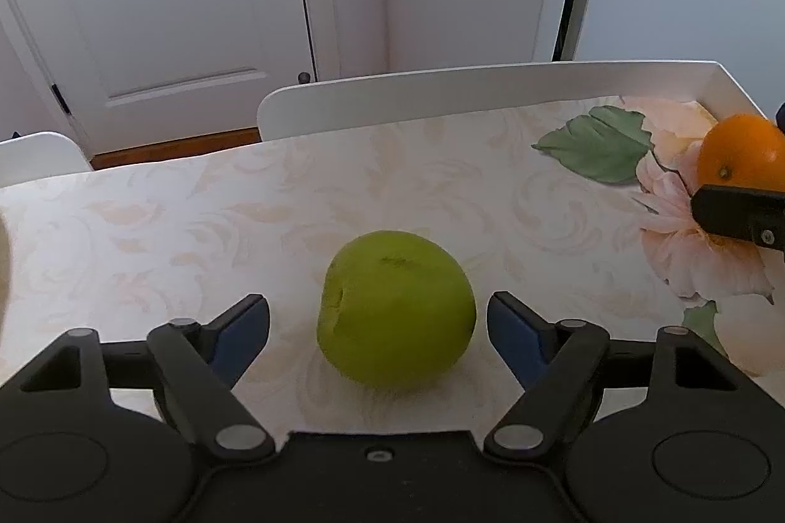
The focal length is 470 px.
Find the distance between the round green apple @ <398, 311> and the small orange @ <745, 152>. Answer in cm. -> ~18.1 centimeters
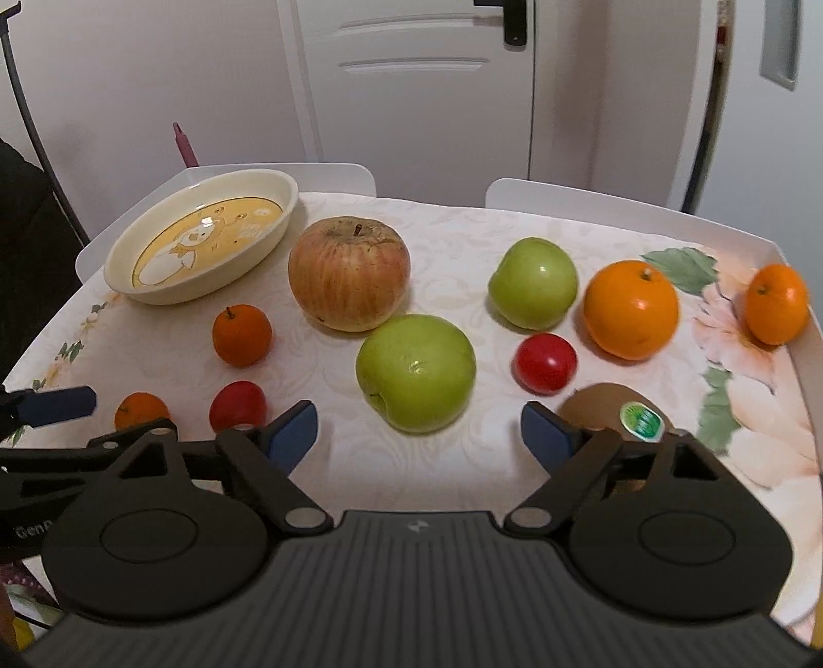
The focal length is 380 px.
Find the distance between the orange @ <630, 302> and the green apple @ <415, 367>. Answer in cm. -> ~11.9 centimeters
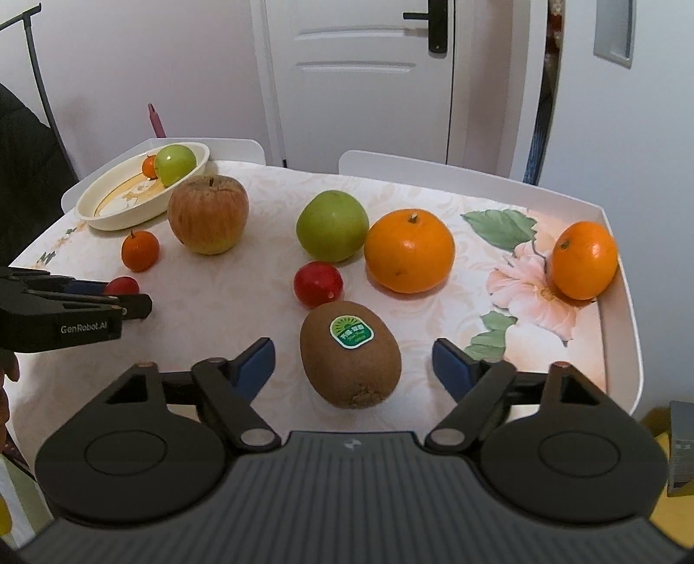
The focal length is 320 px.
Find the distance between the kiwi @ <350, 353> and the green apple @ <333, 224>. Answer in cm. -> ~10.1 centimeters
